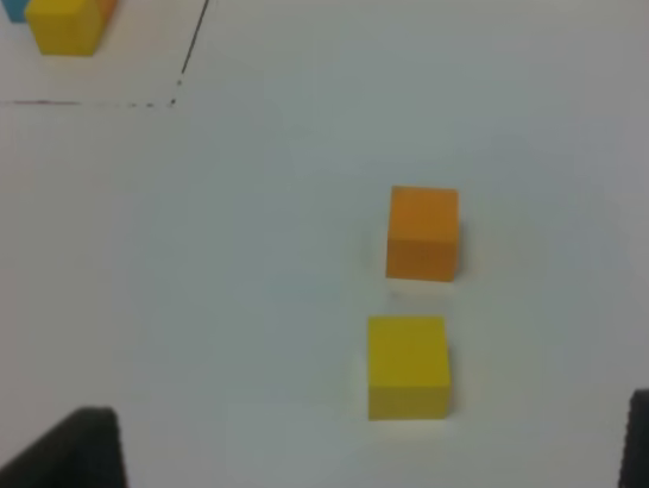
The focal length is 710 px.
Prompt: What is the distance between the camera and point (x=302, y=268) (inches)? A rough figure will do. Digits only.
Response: 17

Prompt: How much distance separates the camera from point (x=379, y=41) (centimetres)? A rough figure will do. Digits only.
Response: 58

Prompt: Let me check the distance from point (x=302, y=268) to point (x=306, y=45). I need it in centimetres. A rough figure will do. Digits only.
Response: 22

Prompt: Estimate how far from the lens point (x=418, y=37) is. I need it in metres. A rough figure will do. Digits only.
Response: 0.58

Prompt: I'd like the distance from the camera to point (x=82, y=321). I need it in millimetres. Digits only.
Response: 421

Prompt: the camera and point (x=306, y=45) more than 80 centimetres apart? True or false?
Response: false

